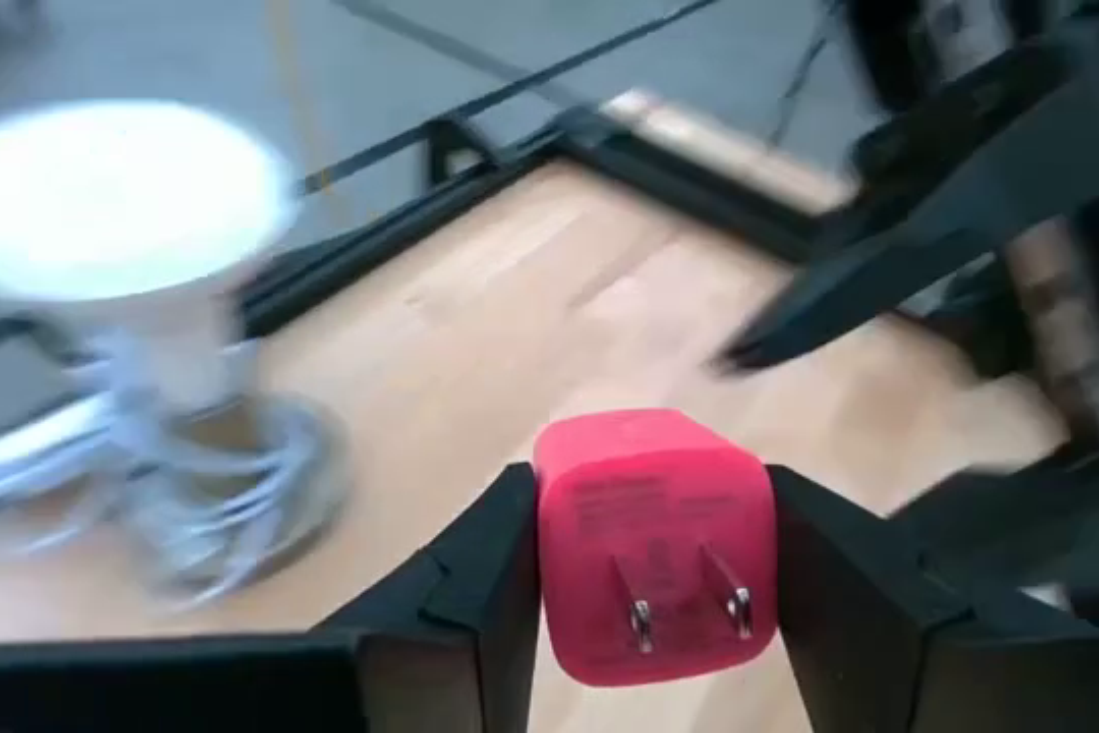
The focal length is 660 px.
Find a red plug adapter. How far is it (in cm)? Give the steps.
Location: (656, 512)
Edge pixels: (540, 554), (774, 536)
Span in the image = sqrt((774 - 540)^2 + (554 - 536)^2) = 235 px
Physical span: about 3.3 cm
Depth = focal length * physical span / span in the image = 660 * 3.3 / 235 = 9.3 cm
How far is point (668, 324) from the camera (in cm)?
44.6
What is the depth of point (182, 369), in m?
0.224
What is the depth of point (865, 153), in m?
0.158
